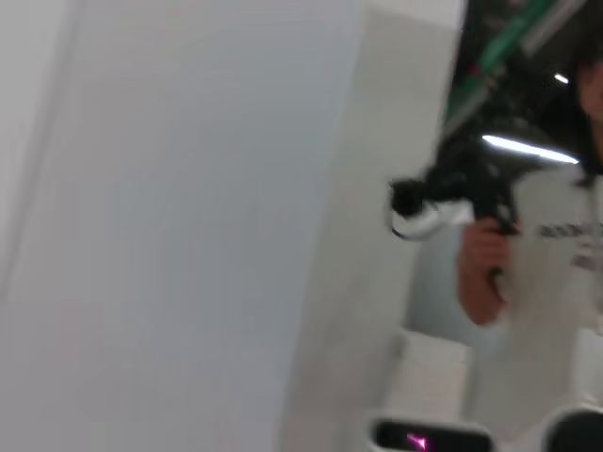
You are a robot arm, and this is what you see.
### What distance is the person at (546, 255) from the camera at?
101.9 cm

### Let me know the depth of point (377, 206).
174.8 cm

### what is distance of point (249, 279) to the camera
76.7 cm

### How far does the camera sit from point (21, 317)?
72.9 cm

### How far off is point (410, 52) from whoever took this picture?
184.2 cm

### Can you tell how far point (237, 306) is from the camera?
76.2 cm

### distance from camera to point (434, 79)?
183.9 cm

